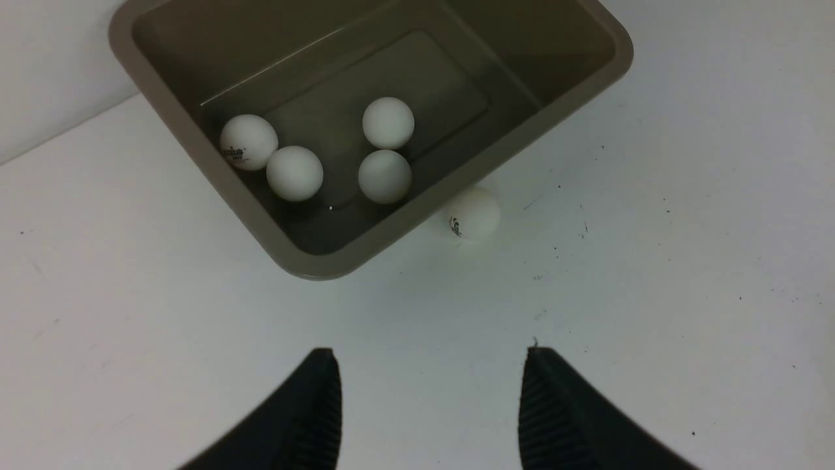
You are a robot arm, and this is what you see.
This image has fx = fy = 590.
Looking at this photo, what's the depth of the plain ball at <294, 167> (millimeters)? It's about 414 millimeters away.
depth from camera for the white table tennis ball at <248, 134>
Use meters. The depth is 0.409 meters.
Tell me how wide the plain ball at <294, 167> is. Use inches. 1.6 inches
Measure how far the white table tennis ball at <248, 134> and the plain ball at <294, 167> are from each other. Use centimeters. My estimate is 3.8 centimeters.
